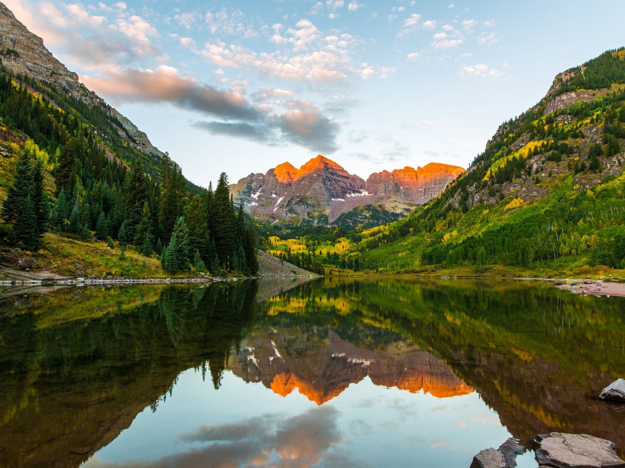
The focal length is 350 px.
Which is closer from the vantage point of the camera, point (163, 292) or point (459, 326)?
point (459, 326)

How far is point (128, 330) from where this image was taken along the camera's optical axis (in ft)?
78.7

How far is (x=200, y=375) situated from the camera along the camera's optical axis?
15.9 meters

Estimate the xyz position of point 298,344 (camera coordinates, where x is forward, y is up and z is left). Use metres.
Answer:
(23.74, -7.47, 0.90)

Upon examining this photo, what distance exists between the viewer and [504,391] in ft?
46.4

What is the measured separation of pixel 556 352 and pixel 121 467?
72.4ft

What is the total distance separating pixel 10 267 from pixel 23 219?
8426 millimetres

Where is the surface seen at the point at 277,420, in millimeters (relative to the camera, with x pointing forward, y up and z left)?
(11882, -6298, 1153)

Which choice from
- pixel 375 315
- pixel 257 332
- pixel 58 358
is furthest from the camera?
pixel 375 315

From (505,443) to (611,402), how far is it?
19.0ft

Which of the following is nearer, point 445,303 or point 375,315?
point 375,315

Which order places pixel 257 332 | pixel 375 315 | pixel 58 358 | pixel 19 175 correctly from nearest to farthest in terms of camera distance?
pixel 58 358 < pixel 257 332 < pixel 375 315 < pixel 19 175

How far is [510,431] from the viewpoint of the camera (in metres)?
11.1

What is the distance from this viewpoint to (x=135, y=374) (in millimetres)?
14993

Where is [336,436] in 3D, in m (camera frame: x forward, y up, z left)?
(10.82, -6.26, -0.76)

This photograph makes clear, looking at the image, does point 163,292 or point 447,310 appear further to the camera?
point 163,292

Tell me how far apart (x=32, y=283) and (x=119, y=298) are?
2779cm

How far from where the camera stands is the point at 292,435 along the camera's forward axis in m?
10.8

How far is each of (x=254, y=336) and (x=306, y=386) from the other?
10438mm

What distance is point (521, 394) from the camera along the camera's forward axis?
44.8ft

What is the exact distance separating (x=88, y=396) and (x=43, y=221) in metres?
70.3

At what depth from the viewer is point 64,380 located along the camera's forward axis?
44.9 feet

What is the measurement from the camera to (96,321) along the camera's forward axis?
2682cm
